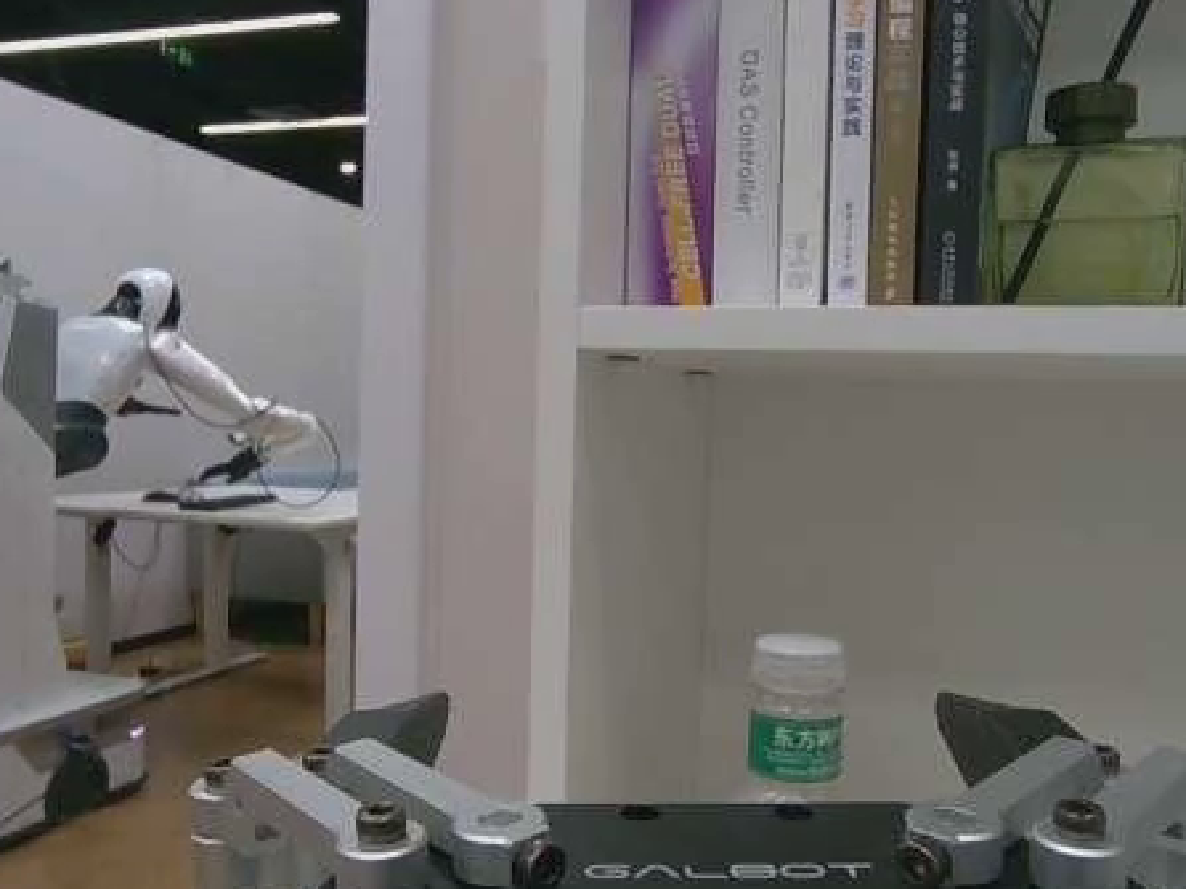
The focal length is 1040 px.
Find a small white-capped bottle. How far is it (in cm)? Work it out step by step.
Position in the image: (794, 712)
Opposite edges: (797, 635), (797, 784)
Apparent size = 784 - 635 = 149 px
Actual size ~ 6.2 cm
Distance = focal length * actual size / apparent size = 1040 * 6.2 / 149 = 43.3 cm
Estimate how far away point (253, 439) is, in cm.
283.5
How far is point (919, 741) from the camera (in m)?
0.63
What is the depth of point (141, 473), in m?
4.07
